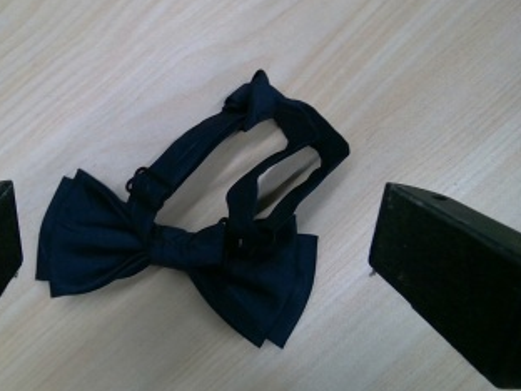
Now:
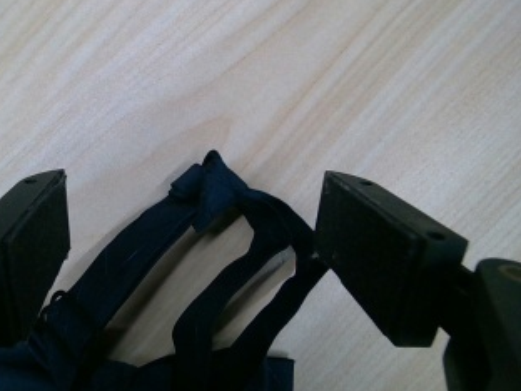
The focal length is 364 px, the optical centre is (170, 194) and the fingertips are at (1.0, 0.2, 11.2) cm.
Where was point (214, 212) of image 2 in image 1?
[259, 115]
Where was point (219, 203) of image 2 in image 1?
[263, 108]
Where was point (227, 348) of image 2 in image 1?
[265, 218]
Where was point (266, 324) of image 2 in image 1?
[295, 197]
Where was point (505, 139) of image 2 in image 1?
[494, 76]
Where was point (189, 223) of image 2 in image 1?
[238, 124]
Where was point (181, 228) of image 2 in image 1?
[232, 127]
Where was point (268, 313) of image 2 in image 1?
[297, 191]
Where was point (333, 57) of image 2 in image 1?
[354, 12]
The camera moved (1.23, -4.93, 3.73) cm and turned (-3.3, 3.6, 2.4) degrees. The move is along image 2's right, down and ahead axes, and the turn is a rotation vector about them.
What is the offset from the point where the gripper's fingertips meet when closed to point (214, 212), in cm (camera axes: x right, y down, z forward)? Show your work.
Same point in image 1: (259, 115)
Lens distortion: small
Without the rotation = (259, 115) rotated by (3.3, -3.6, -2.4) degrees = (232, 91)
Disparity in y = 91 - 212 = -121 px
Pixels from centre = 91 - 194 = -103 px
Depth = (focal length * move down - pixels from centre * move ahead) / disparity = (364 * (-4.93) - (-103) * 3.73) / (-121) = (-1794.52 - (-384.19)) / (-121) = -1410.33 / (-121) = 11.7 cm
Right of the camera = (x - centre x) * depth / focal length = (214 - 170) * 11.7 / 364 = 1.4 cm
Down from the camera = (y - centre y) * depth / focal length = (212 - 194) * 11.7 / 364 = 0.6 cm
Offset = (right, down, depth) - fingertips = (1.4, 0.6, 11.7) - (1.0, 0.2, 11.2) = (0.4, 0.4, 0.5) cm
Between the fingers? yes
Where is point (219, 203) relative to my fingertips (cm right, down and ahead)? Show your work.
Same point in image 1: (263, 108)
Lens distortion: small
Without the rotation = (263, 108) rotated by (3.3, -3.6, -2.4) degrees = (236, 84)
Disparity in y = 84 - 203 = -119 px
Pixels from centre = 84 - 194 = -110 px
Depth = (focal length * move down - pixels from centre * move ahead) / disparity = (364 * (-4.93) - (-110) * 3.73) / (-119) = (-1794.52 - (-410.3)) / (-119) = -1384.22 / (-119) = 11.6 cm
Right of the camera = (x - centre x) * depth / focal length = (219 - 170) * 11.6 / 364 = 1.6 cm
Down from the camera = (y - centre y) * depth / focal length = (203 - 194) * 11.6 / 364 = 0.3 cm
Offset = (right, down, depth) - fingertips = (1.6, 0.3, 11.6) - (1.0, 0.2, 11.2) = (0.6, 0.1, 0.4) cm
Between the fingers? yes
